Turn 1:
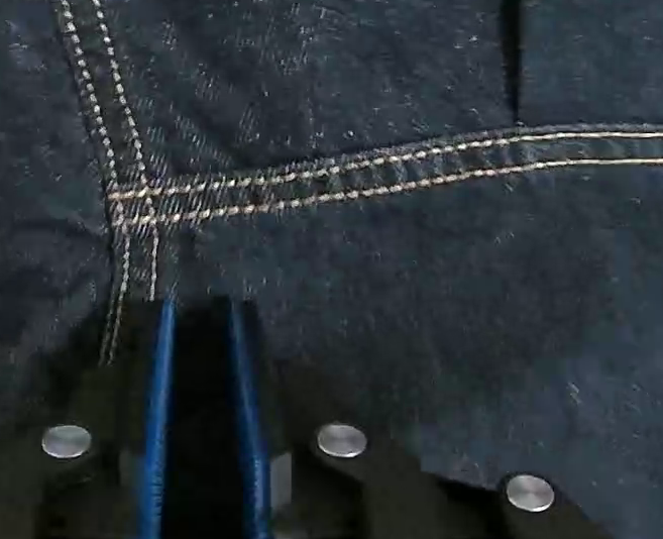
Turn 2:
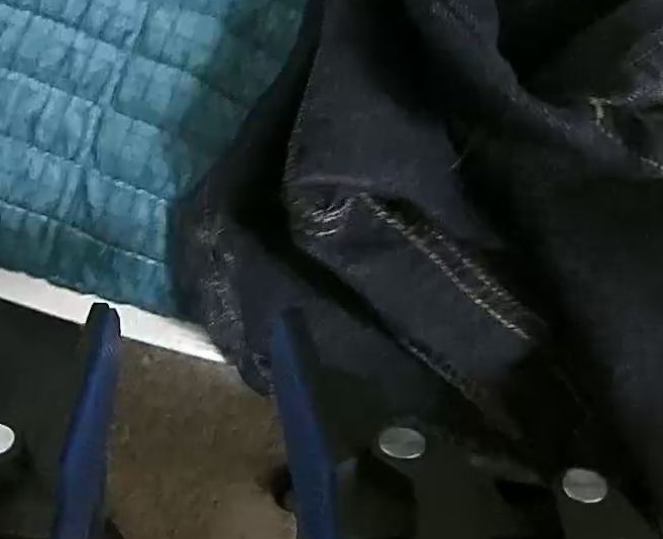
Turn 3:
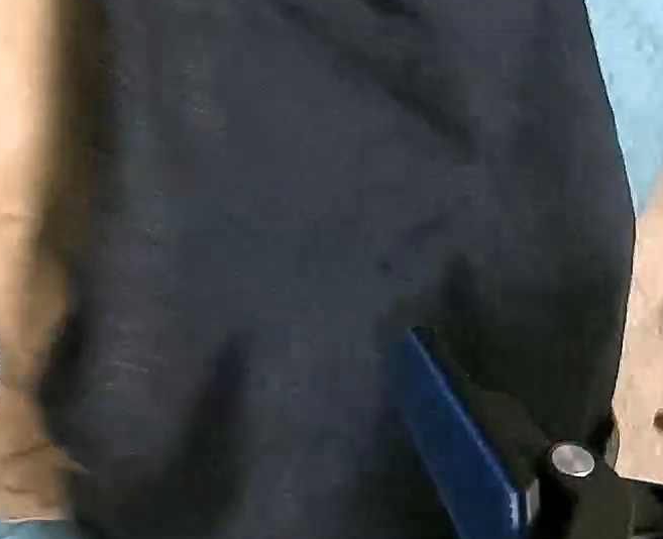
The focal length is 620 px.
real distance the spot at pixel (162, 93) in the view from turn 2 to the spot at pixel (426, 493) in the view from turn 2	5.6 inches
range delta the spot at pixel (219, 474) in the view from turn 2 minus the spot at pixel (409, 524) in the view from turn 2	27.8 inches
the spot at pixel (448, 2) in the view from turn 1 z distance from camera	5.5 inches
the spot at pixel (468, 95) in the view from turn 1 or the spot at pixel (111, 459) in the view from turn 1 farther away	The spot at pixel (468, 95) in the view from turn 1
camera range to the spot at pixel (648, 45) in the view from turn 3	19.5 inches
